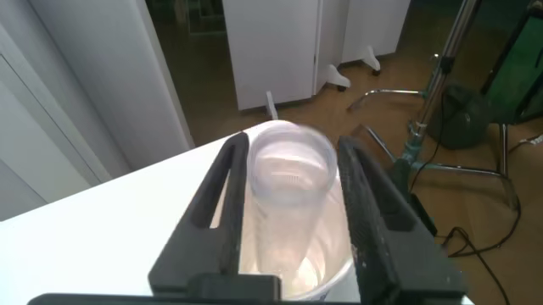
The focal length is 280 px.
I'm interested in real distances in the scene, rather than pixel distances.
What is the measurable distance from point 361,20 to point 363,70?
0.29 m

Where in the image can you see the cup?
[327, 275]

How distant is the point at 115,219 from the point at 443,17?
107.98 inches

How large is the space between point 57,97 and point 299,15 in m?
0.92

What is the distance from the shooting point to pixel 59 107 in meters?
0.61

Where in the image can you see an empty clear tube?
(288, 191)

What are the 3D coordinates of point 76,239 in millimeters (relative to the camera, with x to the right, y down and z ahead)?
(-155, 68, 219)

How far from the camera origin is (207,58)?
1.91 m

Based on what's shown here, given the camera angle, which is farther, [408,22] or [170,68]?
[408,22]

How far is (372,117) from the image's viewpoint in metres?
1.39

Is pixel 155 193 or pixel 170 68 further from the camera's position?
pixel 170 68

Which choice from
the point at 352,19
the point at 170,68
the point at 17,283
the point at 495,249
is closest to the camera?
the point at 17,283

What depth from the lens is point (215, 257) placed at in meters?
0.08

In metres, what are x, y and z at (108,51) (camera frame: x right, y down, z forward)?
(-0.441, -0.285, 0.745)

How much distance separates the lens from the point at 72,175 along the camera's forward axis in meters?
0.72

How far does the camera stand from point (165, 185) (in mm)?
252

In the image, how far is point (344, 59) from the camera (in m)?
1.69

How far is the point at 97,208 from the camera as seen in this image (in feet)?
0.78

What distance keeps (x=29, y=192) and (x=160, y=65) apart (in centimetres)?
45.5
